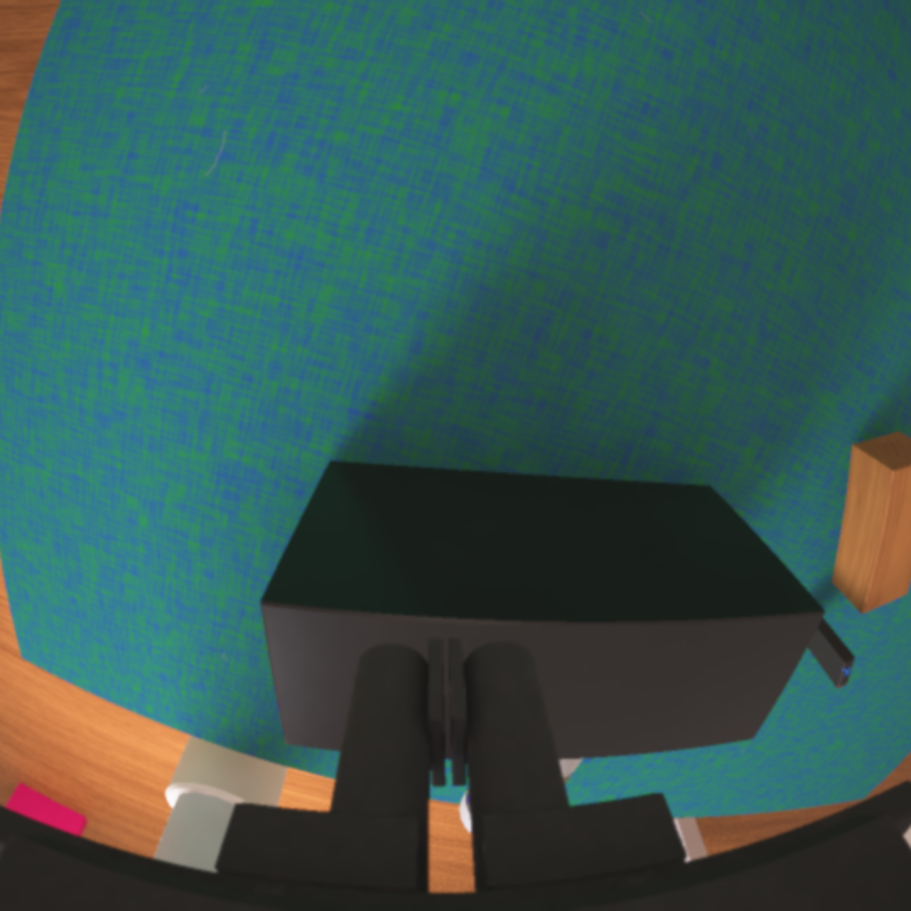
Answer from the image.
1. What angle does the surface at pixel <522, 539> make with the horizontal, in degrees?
90
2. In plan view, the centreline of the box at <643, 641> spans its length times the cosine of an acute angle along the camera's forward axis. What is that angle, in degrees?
83
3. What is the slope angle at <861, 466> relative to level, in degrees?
90
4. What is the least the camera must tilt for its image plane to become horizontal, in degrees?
22
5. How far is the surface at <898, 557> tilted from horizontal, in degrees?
0
